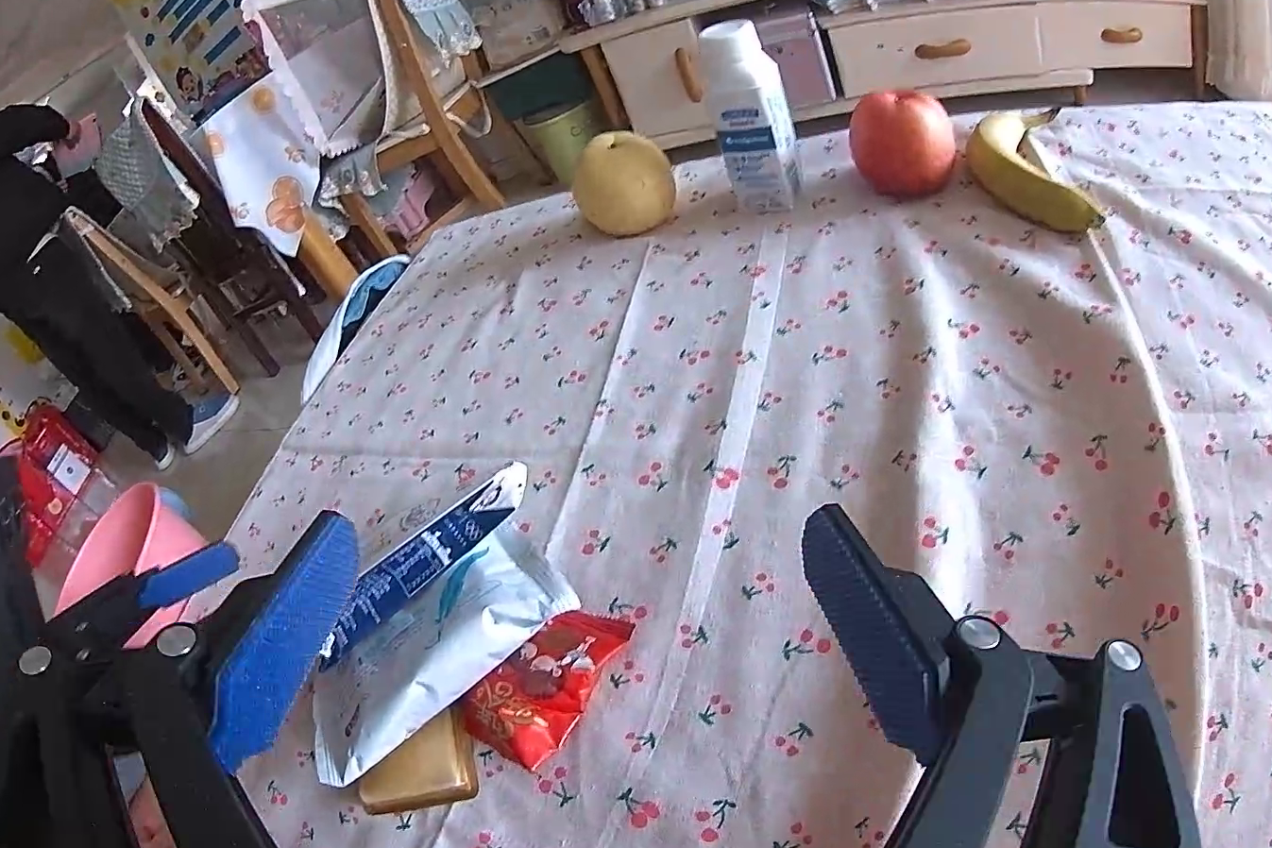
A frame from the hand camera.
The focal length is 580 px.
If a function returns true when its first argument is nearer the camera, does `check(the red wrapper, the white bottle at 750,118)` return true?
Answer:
yes
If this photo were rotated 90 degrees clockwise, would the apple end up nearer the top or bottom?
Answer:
bottom
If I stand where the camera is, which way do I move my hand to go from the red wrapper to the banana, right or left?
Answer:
right
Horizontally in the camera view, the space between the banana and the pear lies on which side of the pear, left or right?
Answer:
right
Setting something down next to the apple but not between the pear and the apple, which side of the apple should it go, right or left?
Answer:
right
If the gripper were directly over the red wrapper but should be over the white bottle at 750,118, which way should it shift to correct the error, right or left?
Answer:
right
